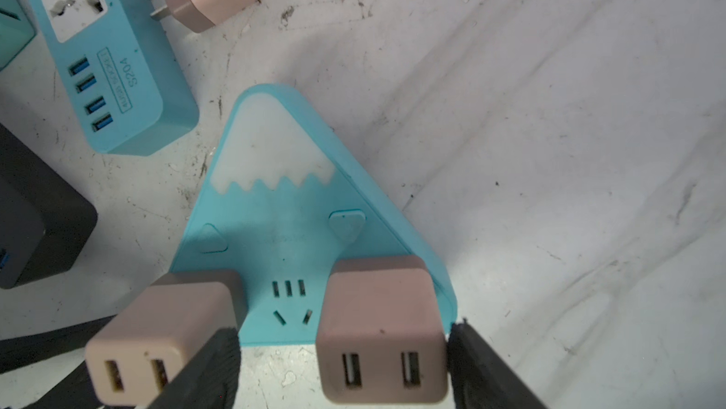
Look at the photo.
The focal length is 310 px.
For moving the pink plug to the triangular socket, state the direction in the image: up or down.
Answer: up
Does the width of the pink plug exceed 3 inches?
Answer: No
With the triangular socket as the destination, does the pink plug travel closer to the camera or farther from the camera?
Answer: farther
